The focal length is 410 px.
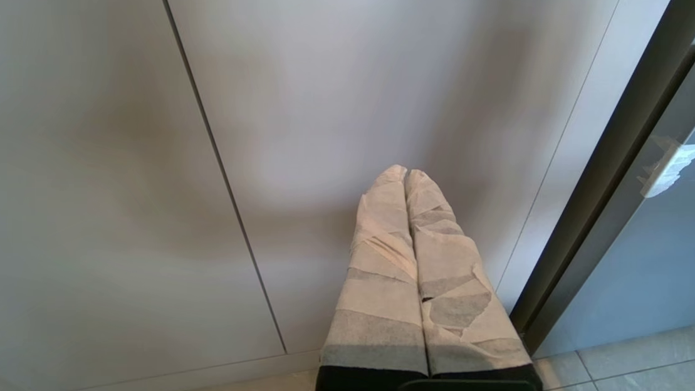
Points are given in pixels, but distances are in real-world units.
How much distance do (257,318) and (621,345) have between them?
37.15 inches

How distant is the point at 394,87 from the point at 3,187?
1.447ft

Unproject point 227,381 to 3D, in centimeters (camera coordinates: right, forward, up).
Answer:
(-29.5, 100.4, -45.4)

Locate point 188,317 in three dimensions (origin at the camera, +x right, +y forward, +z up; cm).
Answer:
(-28.0, 72.9, -21.5)

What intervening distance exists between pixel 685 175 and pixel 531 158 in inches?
8.07

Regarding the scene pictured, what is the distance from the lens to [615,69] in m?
0.502

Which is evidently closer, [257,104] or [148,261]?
[257,104]

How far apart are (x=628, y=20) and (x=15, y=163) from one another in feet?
2.246

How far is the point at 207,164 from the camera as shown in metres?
0.490

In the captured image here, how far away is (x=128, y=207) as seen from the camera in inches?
20.34

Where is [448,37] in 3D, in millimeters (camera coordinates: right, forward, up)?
(106, 429, 166)

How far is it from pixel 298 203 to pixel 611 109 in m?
0.452

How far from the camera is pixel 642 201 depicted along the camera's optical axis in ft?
1.879

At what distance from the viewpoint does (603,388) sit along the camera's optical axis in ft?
3.190

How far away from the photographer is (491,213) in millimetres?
672

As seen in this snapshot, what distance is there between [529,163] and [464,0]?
0.943ft

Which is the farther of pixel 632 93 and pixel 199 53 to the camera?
pixel 632 93

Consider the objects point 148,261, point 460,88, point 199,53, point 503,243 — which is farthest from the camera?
point 503,243

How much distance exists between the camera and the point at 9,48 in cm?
36.5

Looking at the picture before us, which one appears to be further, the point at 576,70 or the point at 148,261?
the point at 148,261

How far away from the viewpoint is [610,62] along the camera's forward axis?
49.1 cm

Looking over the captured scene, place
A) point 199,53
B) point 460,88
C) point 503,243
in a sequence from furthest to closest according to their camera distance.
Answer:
point 503,243 → point 460,88 → point 199,53

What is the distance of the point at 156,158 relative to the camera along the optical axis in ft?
1.546
